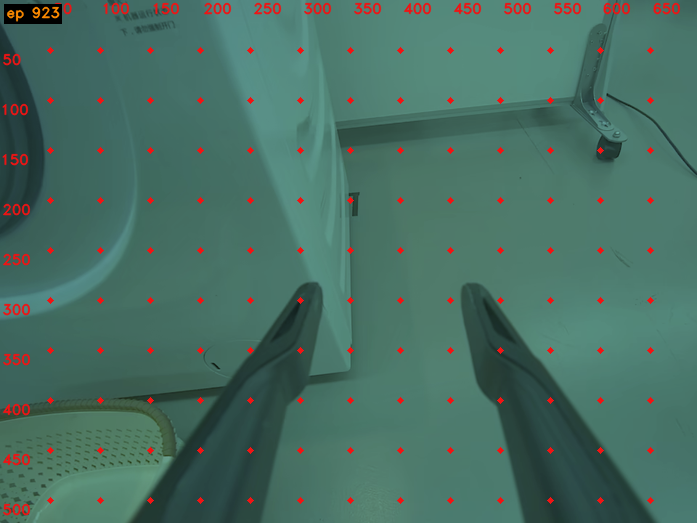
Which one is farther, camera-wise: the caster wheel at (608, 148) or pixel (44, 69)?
Between pixel (44, 69) and the caster wheel at (608, 148), the one that lies farther from the camera is the caster wheel at (608, 148).
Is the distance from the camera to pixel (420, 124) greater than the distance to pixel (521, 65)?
Yes
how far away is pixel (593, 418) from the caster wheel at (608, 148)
The segment joining the caster wheel at (608, 148) and pixel (593, 418) has a length of 22.9 in.
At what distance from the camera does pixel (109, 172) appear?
The camera sees pixel (109, 172) at a depth of 10.4 in.
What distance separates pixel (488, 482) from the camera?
The distance from the camera to pixel (488, 482) is 13.9 in.
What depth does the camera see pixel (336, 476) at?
Measured from the camera, pixel (336, 476) is 15.4 in away.
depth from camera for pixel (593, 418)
Along the camera's viewing axis, pixel (593, 418) is 14.9 in out.
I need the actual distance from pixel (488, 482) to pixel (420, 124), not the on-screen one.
distance from pixel (488, 482) to pixel (420, 124) is roughly 33.4 in
